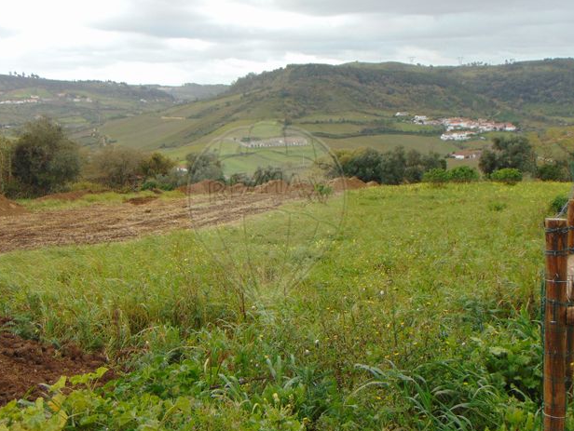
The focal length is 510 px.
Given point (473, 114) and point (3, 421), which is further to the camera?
point (473, 114)

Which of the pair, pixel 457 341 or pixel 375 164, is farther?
pixel 375 164

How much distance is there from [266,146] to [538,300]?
2897 mm

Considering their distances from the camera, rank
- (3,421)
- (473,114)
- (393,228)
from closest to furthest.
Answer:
(3,421) → (393,228) → (473,114)

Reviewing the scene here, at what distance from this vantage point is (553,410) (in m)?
2.32

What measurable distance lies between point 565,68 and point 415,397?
90251mm

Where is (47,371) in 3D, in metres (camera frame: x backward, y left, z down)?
(-4.12, 1.97, 1.29)

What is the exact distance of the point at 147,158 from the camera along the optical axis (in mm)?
29214

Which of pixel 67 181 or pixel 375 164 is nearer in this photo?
pixel 67 181

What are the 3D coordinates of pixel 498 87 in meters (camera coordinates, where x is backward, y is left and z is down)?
(-77.87, -31.63, -19.07)

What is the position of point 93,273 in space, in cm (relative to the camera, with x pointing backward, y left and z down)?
(-686, 264, 79)

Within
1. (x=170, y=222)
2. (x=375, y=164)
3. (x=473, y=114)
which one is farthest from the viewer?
(x=473, y=114)

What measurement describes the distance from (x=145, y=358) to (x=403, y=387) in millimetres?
2076

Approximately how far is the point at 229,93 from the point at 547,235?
57.4 m

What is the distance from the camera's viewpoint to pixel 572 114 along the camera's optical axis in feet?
198

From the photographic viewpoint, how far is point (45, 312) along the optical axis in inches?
205

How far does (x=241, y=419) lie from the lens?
259cm

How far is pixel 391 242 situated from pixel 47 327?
5785 mm

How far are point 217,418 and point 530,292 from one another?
364 cm

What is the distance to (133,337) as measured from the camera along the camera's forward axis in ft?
15.1

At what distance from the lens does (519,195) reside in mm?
16255

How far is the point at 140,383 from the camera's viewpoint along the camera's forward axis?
10.7 feet

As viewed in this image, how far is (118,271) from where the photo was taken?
22.3 feet
